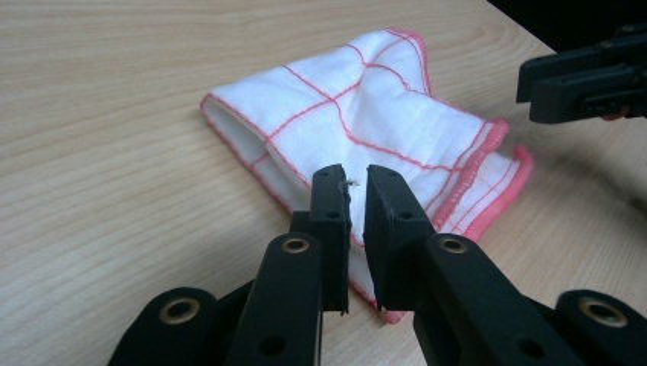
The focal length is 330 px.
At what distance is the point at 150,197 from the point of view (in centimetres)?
13.6

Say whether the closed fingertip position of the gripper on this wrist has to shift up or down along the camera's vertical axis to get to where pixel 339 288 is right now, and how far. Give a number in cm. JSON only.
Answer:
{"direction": "down", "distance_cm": 1.7}

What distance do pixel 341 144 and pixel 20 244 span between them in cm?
12.6

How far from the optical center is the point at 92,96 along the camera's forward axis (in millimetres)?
156

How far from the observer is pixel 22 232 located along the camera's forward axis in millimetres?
114

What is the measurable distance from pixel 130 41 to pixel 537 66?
22.8 centimetres

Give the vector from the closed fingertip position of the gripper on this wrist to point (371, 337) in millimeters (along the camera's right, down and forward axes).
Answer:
(9, 53, 16)

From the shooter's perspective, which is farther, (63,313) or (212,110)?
(212,110)

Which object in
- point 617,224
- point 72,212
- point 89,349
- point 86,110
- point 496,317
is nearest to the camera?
point 496,317

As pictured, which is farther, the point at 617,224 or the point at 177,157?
the point at 617,224

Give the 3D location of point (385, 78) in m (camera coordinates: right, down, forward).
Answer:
(0.033, -0.056, 0.178)

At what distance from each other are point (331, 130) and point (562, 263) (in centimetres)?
15.2

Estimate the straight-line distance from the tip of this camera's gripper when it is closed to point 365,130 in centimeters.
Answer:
6.1

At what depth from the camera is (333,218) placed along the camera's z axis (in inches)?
3.04

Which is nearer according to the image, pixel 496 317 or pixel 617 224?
pixel 496 317

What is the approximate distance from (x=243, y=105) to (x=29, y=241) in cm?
9.3

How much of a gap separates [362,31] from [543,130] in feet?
0.560

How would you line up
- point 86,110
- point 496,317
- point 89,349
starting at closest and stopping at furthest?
1. point 496,317
2. point 89,349
3. point 86,110

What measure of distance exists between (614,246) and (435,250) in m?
0.217

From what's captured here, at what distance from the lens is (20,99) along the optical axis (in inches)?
5.66

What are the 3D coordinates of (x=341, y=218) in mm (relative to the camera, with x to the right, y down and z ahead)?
(4, 8, 77)

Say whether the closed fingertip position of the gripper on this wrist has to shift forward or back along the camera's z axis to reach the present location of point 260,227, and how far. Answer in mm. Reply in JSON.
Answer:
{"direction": "forward", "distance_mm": 29}

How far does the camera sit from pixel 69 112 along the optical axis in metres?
0.148

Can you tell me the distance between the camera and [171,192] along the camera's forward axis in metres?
0.139

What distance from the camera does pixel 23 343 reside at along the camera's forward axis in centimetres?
9.8

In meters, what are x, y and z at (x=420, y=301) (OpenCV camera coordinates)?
(0.021, 0.026, 0.073)

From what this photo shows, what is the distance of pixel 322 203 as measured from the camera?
0.272ft
